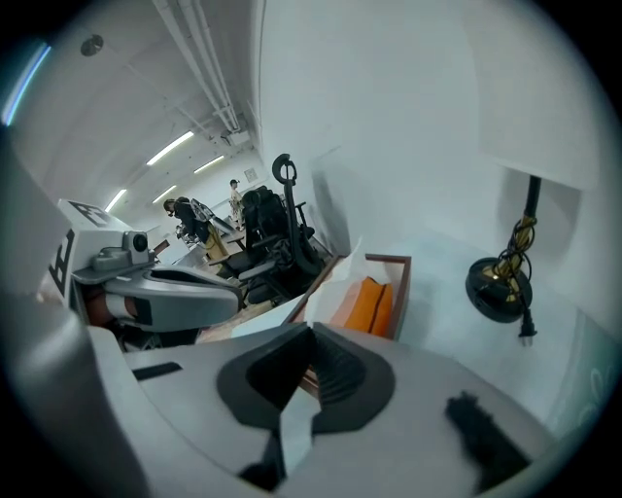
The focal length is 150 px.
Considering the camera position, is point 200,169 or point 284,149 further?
point 200,169

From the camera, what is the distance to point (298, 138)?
96.6cm

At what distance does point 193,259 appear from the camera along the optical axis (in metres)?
1.932

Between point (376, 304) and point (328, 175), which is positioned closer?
point (376, 304)

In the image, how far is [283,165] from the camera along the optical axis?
2.648 ft

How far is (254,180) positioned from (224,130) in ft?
5.368

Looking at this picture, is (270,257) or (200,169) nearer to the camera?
(270,257)

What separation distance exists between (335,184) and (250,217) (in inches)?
33.98

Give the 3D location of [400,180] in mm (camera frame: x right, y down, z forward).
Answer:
(272, -208, 385)

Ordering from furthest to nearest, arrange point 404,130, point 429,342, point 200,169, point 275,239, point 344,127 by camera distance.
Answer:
point 200,169 → point 275,239 → point 344,127 → point 404,130 → point 429,342

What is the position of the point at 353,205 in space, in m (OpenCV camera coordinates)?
(0.221, -0.227, 0.747)

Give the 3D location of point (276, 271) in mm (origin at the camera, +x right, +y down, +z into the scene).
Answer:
(-221, 148, 899)

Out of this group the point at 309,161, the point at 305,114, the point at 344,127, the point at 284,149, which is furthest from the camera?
the point at 284,149

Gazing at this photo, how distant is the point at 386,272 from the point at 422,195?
304 mm

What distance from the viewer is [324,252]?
1845 millimetres

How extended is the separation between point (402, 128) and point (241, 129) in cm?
433.1

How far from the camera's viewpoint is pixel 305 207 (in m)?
1.837

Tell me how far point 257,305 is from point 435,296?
1628 mm

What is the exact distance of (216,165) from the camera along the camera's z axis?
12.082 ft

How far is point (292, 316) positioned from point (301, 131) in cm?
112.5

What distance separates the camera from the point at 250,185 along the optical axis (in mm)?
4127

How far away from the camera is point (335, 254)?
154.3cm

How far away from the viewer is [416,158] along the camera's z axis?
29.7 cm
